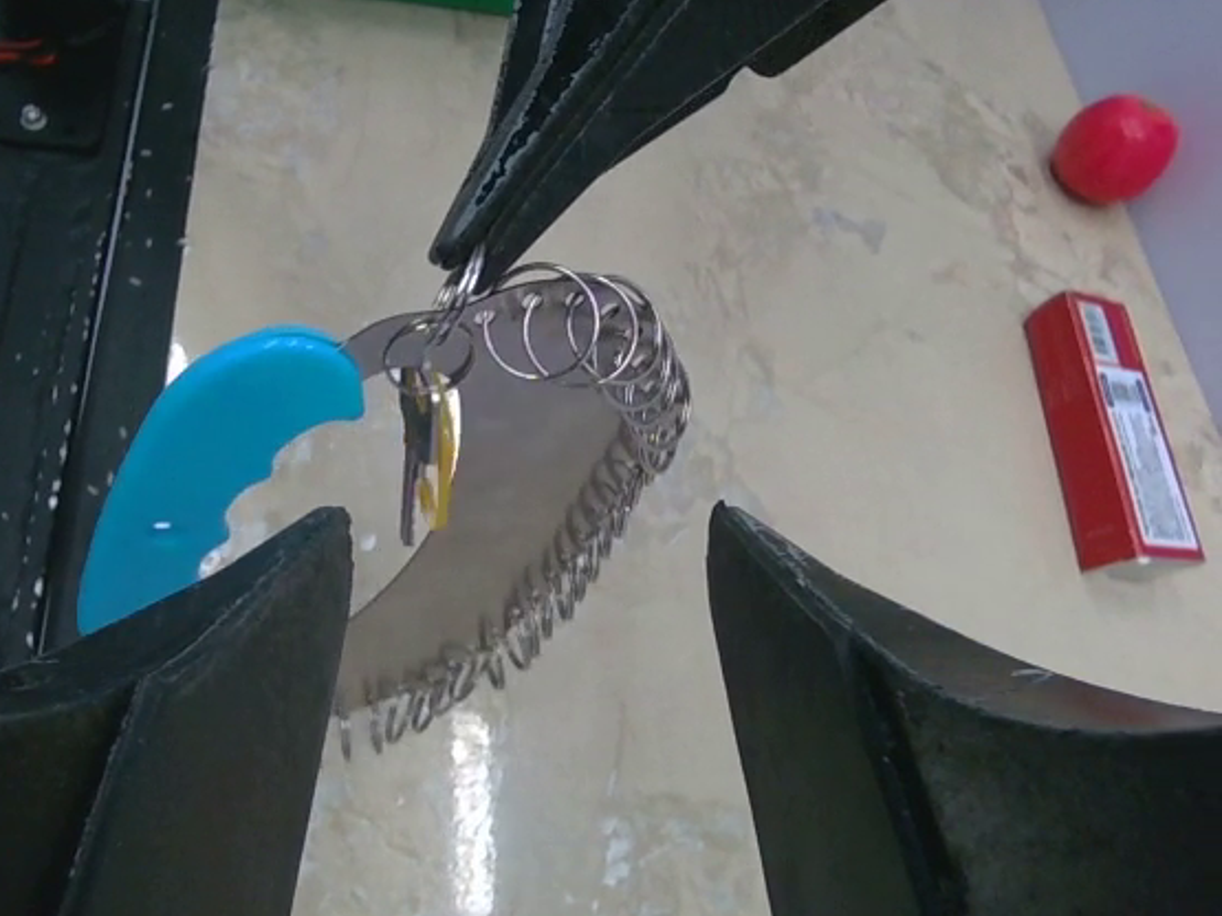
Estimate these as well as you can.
> If the red ball tows the blue segment behind it, which way is the pair heading in the image, right or left?
A. left
B. right
B.
> After mirroring the image top-to-bottom, which would appear higher, the red ball or the blue segment?
A. the red ball
B. the blue segment
B.
> If the wrist turned the camera toward the blue segment, would it be turning left or right?
A. right
B. left
B.
> If this photo were rotated 180 degrees, would the red ball end up right of centre?
A. yes
B. no
B.
